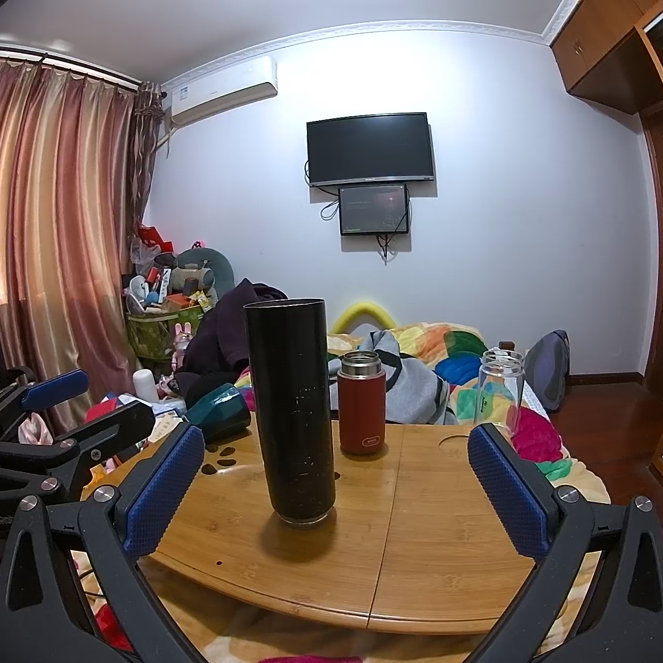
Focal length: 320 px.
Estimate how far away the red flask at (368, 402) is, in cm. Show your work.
True size ≈ 5.8 cm
Edge pixels: (338, 402), (385, 402)
Size in pixels = 385 - 338 = 47 px
Distance from the camera = focal length * true size / size in pixels = 320 * 5.8 / 47 = 39.5 cm
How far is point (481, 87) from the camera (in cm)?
135.5
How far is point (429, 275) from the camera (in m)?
1.793
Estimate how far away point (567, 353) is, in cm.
147.7
